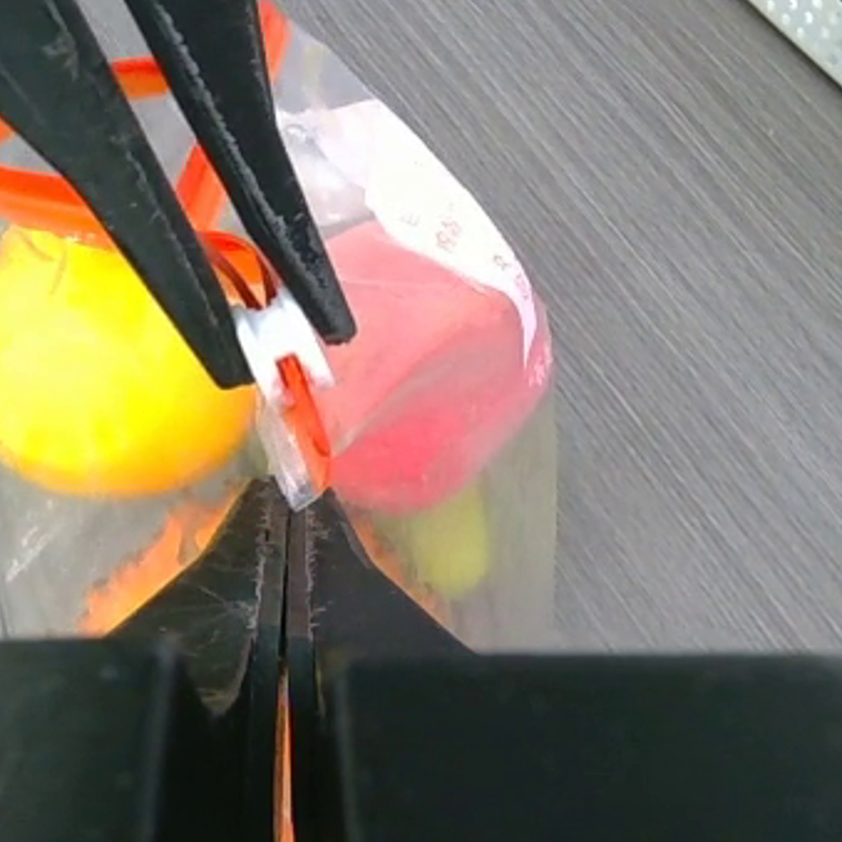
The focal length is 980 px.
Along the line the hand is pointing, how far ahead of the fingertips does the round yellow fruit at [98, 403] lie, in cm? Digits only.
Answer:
6.1
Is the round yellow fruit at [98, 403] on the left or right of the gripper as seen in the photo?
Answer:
left
